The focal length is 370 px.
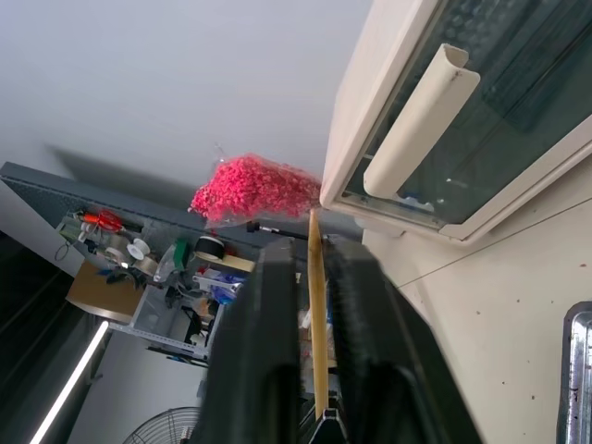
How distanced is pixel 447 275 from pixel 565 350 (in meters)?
0.228

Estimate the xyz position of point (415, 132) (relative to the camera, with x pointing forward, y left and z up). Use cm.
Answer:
(26.2, -9.0, 6.4)

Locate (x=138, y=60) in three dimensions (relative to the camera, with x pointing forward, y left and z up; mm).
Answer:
(857, 358, 382)

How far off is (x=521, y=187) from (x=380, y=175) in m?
0.127

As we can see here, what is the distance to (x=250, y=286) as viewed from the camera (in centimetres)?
7.3

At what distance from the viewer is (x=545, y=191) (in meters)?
0.344

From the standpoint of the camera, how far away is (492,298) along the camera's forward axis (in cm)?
38.1

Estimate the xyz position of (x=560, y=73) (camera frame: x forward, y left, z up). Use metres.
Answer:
(0.251, -0.187, 0.103)

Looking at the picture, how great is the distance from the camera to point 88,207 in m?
1.297

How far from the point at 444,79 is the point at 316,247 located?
17.6 centimetres

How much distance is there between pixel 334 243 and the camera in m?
0.090

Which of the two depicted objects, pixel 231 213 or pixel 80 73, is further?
pixel 80 73

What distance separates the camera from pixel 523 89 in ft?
0.870

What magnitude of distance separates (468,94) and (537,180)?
13.2 centimetres

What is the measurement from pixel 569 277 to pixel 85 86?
1085mm

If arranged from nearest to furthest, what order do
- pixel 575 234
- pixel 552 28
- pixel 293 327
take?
pixel 293 327 < pixel 552 28 < pixel 575 234

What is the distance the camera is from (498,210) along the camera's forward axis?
347 mm

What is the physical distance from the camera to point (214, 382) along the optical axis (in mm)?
61

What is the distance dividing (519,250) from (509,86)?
0.563 ft

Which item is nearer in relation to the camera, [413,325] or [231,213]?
[413,325]

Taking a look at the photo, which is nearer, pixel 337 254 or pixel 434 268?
pixel 337 254

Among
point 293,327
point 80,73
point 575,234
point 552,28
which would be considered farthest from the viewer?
point 80,73

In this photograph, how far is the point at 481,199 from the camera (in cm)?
35.2
